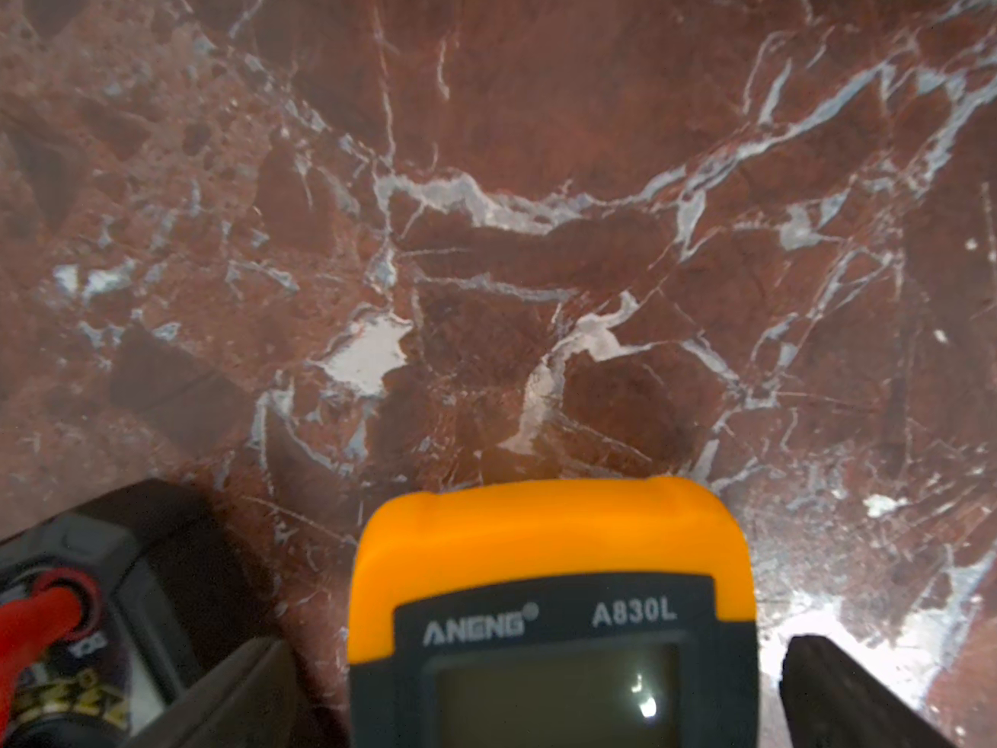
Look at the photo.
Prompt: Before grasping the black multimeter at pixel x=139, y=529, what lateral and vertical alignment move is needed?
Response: Move 7.4 cm left and 2.0 cm up to align with the black multimeter at pixel x=139, y=529.

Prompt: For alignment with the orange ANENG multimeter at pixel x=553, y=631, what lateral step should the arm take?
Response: Just about 0.3 cm right.

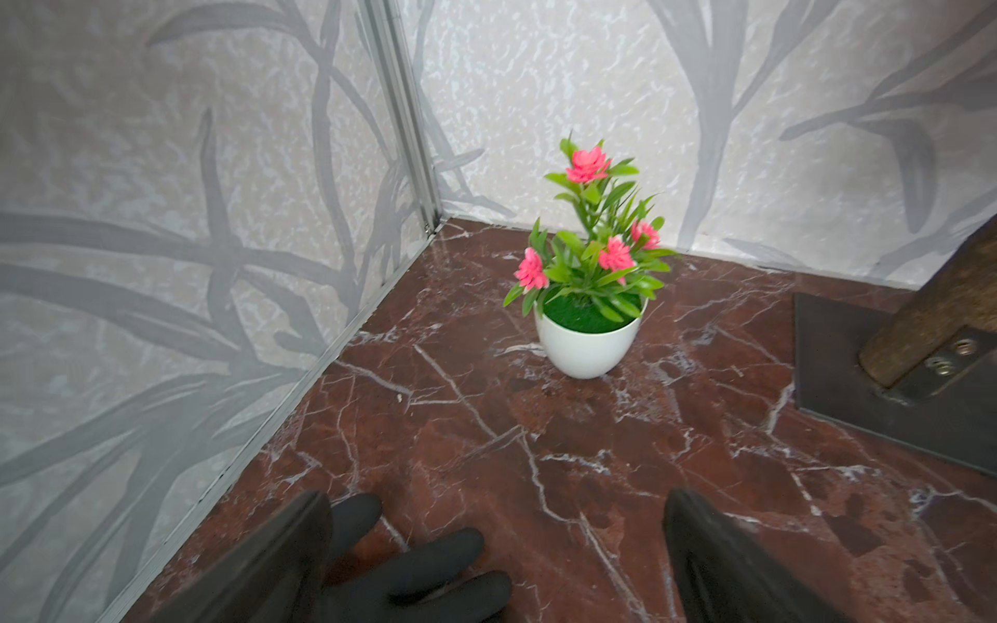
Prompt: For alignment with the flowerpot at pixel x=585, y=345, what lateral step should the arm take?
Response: Just about 7.2 cm right.

